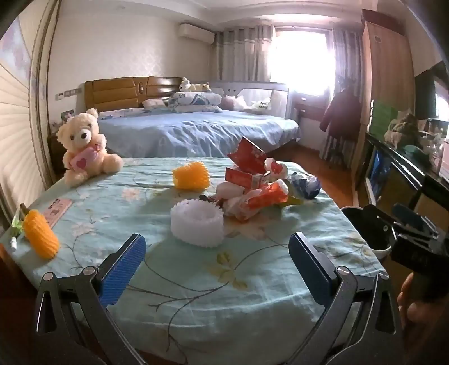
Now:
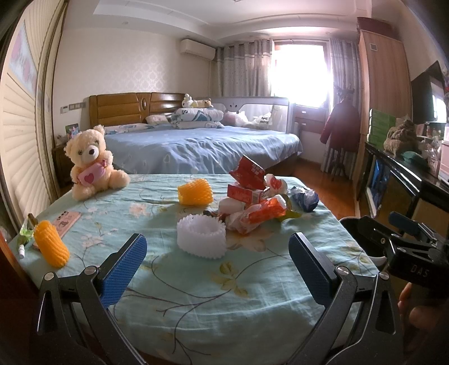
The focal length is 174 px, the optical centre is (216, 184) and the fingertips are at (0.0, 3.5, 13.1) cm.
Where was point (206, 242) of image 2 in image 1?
[202, 229]
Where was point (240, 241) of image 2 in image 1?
[239, 228]
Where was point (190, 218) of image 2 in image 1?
[185, 203]
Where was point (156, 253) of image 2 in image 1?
[149, 241]
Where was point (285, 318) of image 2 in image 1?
[287, 314]
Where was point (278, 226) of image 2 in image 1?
[278, 213]
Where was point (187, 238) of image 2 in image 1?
[181, 225]
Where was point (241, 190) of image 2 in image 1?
[240, 174]
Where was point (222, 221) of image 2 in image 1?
[220, 206]
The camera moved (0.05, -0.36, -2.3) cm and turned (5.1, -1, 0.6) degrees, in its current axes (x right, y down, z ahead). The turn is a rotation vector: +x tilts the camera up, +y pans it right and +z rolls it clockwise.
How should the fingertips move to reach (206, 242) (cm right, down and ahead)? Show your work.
Same point in image 1: (202, 229)
Lens distortion: small
With the camera's turn undone = (202, 229) rotated by (-5.1, 1, -0.6) degrees = (205, 246)
Shift in y = 246 - 242 = 4 px, too small to triangulate
Estimated depth: about 24.6 cm
Right of the camera: about -1.3 cm
Down from the camera: about 8.5 cm
Offset = (right, down, depth) - fingertips = (-1.3, 8.5, 24.6) - (0.0, 3.5, 13.1) = (-1.3, 5.0, 11.5) cm
Between the fingers? no
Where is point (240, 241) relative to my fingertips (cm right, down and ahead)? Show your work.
Same point in image 1: (239, 228)
Lens distortion: small
With the camera's turn undone = (239, 228) rotated by (-5.1, 1, -0.6) degrees = (243, 245)
Shift in y = 245 - 241 = 4 px, too small to triangulate
Estimated depth: about 30.4 cm
Right of the camera: about 4.5 cm
Down from the camera: about 10.5 cm
Offset = (right, down, depth) - fingertips = (4.5, 10.5, 30.4) - (0.0, 3.5, 13.1) = (4.5, 7.0, 17.3) cm
Between the fingers? no
